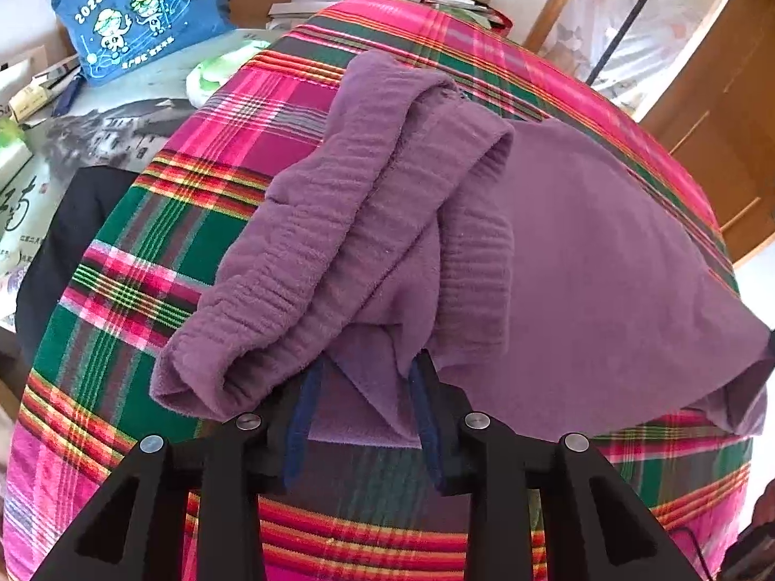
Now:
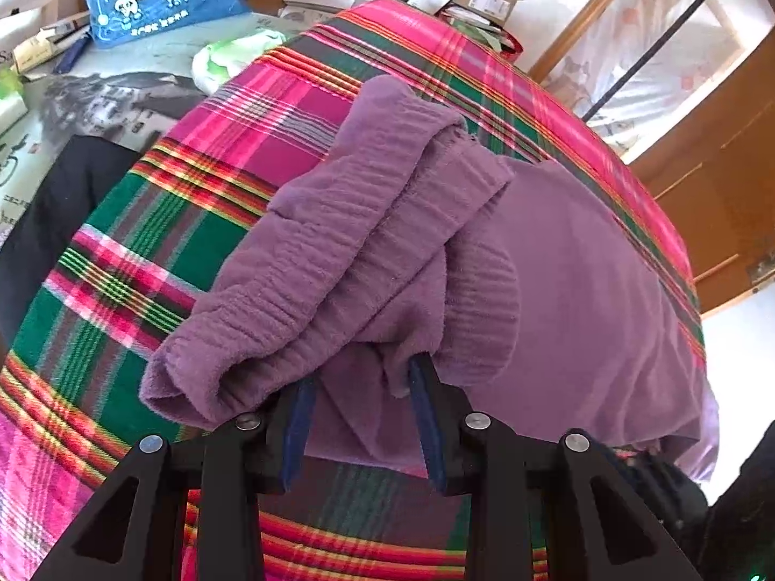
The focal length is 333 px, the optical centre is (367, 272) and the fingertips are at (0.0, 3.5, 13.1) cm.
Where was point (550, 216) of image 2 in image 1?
[558, 173]
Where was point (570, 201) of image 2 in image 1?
[578, 155]
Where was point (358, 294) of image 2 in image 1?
[353, 272]
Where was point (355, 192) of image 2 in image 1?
[343, 167]
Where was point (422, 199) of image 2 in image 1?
[411, 164]
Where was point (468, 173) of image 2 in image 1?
[456, 129]
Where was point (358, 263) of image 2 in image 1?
[351, 239]
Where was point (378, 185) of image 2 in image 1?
[364, 156]
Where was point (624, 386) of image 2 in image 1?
[656, 338]
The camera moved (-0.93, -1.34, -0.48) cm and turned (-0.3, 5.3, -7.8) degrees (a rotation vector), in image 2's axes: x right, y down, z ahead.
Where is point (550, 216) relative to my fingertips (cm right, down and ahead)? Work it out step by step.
In image 1: (558, 173)
Lens distortion: too large to triangulate
Depth by eye ≈ 21.2 cm
Right of the camera ≈ 13.2 cm
Down from the camera ≈ -4.0 cm
From the fingertips = (right, down, depth) - fingertips = (13.2, -4.0, 21.2) - (0.0, 3.5, 13.1) = (13.2, -7.5, 8.1) cm
Between the fingers? no
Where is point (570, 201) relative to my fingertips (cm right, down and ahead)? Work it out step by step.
In image 1: (578, 155)
Lens distortion: too large to triangulate
Depth by eye ≈ 22.9 cm
Right of the camera ≈ 16.5 cm
Down from the camera ≈ -5.7 cm
From the fingertips = (right, down, depth) - fingertips = (16.5, -5.7, 22.9) - (0.0, 3.5, 13.1) = (16.5, -9.2, 9.8) cm
Between the fingers? no
